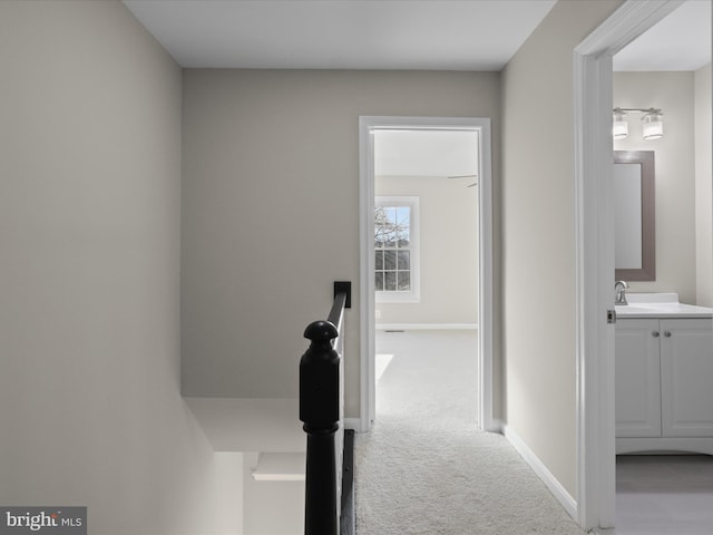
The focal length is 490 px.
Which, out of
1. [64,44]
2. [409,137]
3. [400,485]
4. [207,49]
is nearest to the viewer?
[64,44]

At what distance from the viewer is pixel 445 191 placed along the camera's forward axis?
7984 millimetres

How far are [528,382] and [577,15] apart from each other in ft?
6.27

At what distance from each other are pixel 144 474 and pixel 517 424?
223 cm

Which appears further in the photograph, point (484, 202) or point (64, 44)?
point (484, 202)

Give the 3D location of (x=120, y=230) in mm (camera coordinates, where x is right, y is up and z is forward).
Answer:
(-1185, 188, 2482)

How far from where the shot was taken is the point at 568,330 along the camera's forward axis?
90.3 inches

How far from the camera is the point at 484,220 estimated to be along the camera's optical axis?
3359 mm

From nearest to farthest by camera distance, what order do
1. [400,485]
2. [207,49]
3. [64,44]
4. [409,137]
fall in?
[64,44] → [400,485] → [207,49] → [409,137]

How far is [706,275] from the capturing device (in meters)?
3.25

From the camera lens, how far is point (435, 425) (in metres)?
3.46

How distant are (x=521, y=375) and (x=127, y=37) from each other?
2.87 metres

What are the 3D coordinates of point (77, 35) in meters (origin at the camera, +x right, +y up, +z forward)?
(-1.17, 0.97, 2.06)

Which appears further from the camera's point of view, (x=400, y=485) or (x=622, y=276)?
(x=622, y=276)

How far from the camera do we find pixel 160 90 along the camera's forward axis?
2979mm

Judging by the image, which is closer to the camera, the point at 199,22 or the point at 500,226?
the point at 199,22

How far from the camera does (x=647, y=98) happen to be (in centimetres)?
338

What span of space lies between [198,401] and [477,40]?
9.65 ft

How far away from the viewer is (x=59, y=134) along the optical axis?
77.2 inches

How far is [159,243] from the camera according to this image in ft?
9.85

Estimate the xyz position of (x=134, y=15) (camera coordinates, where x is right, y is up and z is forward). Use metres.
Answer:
(-1.16, 1.32, 2.58)

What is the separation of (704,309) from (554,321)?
127 cm

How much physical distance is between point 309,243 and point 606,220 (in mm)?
1889
